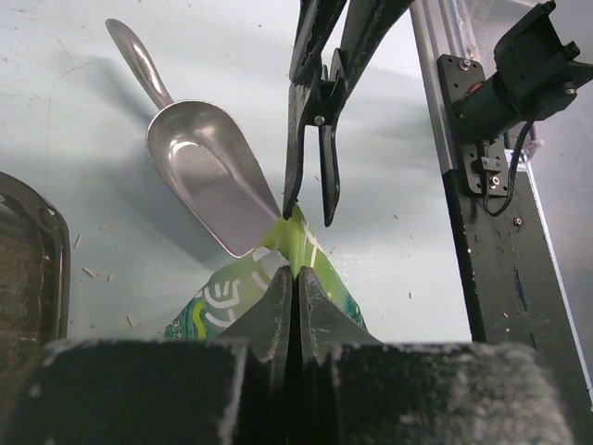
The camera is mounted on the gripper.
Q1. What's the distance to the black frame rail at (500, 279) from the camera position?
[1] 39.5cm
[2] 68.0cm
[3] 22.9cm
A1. 1

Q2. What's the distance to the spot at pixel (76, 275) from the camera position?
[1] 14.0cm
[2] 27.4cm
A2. 2

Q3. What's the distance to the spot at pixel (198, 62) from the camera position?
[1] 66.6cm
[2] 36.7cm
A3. 2

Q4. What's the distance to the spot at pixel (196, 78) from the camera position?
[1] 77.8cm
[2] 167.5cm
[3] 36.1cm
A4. 3

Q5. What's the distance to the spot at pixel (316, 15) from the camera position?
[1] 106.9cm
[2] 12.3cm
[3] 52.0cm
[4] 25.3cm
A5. 2

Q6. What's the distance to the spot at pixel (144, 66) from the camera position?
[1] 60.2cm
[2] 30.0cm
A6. 2

